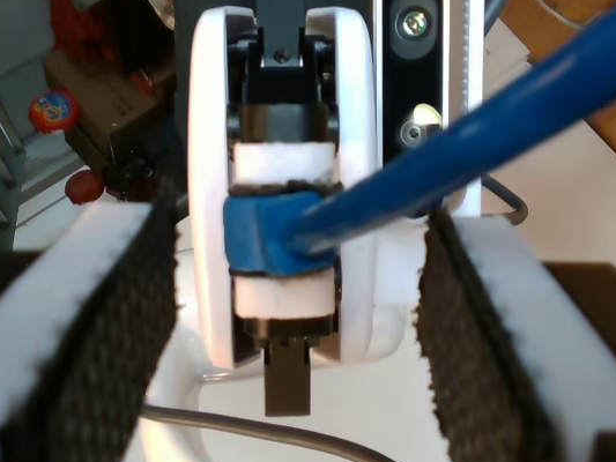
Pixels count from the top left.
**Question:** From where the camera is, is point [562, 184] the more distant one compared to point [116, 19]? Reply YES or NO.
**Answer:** NO

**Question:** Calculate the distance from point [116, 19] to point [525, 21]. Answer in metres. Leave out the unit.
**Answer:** 1.88

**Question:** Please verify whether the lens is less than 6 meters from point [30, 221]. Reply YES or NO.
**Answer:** YES

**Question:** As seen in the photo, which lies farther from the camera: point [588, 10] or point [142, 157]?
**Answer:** point [142, 157]

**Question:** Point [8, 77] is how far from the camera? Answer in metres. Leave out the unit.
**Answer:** 3.84

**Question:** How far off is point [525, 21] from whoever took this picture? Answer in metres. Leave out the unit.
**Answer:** 1.94

